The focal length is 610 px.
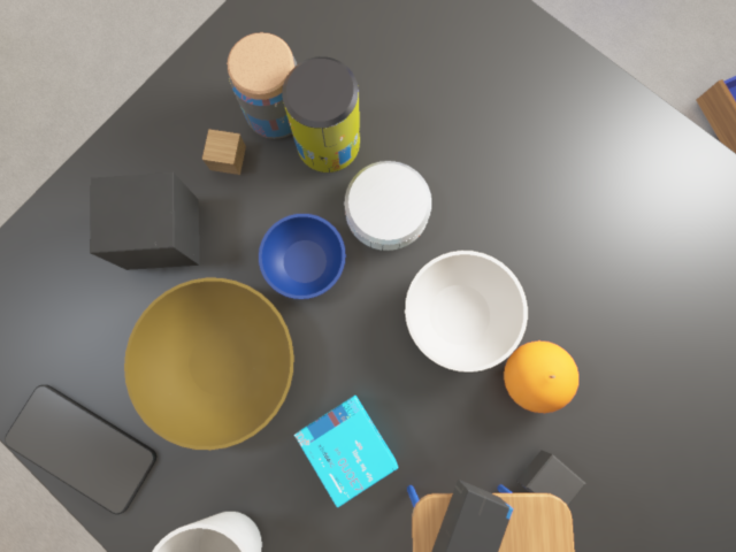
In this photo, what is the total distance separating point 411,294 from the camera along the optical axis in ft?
1.875

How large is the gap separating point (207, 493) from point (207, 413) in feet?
0.252

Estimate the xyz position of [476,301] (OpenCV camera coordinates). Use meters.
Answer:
(0.108, 0.026, 0.609)

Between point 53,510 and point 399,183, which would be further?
point 53,510

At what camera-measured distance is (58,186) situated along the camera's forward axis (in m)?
0.631

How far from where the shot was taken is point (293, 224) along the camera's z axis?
0.606 metres

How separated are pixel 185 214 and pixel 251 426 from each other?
0.687 feet

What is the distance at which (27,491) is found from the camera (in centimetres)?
144.6

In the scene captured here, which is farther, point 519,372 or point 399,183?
point 399,183

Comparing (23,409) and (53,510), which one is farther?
(53,510)

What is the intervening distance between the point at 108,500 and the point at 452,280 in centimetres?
39.3

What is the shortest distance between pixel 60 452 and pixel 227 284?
0.760 ft

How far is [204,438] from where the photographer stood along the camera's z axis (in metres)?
0.555

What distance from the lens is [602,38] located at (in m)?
1.650

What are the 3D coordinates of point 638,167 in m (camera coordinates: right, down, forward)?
(0.279, -0.112, 0.637)

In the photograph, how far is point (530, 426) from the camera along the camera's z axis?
593 mm

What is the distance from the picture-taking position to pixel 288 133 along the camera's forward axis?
631mm
